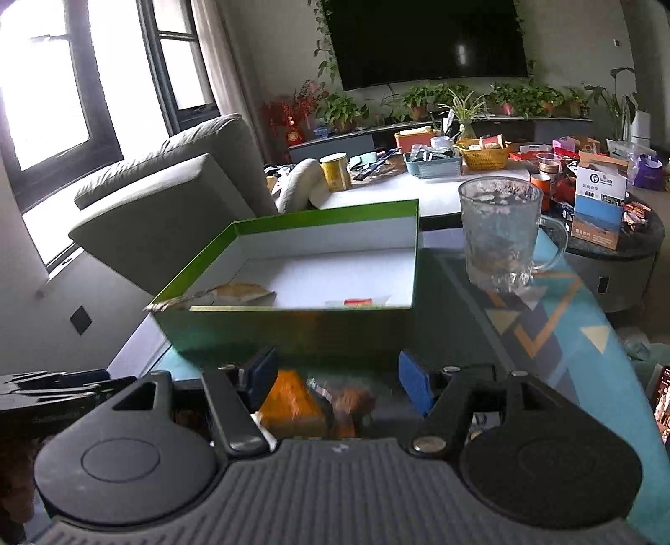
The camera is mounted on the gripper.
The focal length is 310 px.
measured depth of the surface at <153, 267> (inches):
31.8
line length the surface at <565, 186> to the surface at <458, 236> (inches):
25.7
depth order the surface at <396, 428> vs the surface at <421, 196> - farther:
surface at <421, 196>
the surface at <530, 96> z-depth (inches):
71.2
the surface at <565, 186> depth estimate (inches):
28.6
